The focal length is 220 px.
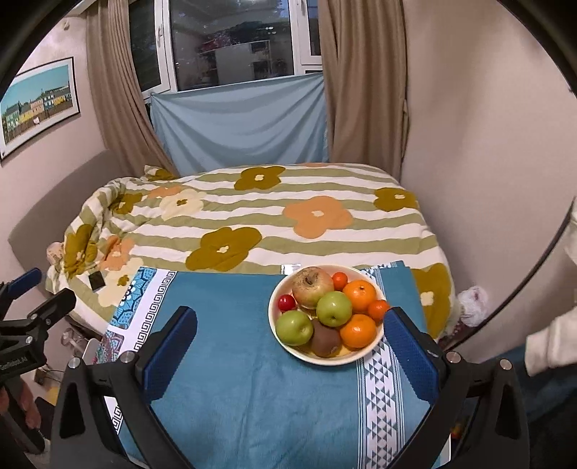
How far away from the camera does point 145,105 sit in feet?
3.83

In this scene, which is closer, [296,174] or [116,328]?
[116,328]

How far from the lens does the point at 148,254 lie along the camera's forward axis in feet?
2.70

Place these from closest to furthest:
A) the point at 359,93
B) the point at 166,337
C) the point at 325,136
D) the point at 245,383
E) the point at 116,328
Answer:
the point at 166,337, the point at 245,383, the point at 116,328, the point at 359,93, the point at 325,136

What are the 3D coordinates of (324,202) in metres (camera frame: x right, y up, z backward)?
(0.159, 0.197, -0.964)

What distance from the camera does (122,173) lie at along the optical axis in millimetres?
1353

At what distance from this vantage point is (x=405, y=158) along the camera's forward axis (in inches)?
47.76

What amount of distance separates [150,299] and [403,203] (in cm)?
100.9

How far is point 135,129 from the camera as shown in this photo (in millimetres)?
1210

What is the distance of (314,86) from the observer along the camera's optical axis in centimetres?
118.1

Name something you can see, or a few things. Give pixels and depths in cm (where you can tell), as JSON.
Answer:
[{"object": "teal cloth", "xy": [234, 361], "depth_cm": 32.0}, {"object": "plastic bag", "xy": [472, 299], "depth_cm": 60.1}, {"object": "kiwi", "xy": [325, 339], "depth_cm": 30.2}, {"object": "large red-yellow apple", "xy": [312, 285], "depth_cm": 34.9}, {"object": "dark phone", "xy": [96, 280]}, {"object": "white sleeve", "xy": [552, 339]}]

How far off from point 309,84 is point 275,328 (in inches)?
58.30

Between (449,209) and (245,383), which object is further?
(449,209)

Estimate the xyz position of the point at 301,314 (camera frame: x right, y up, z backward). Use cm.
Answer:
(1.8, -9.6, -30.5)

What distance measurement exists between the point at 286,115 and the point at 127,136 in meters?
1.25

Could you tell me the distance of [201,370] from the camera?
306 mm

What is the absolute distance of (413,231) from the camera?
0.75 m

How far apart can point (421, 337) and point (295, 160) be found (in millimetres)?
1623
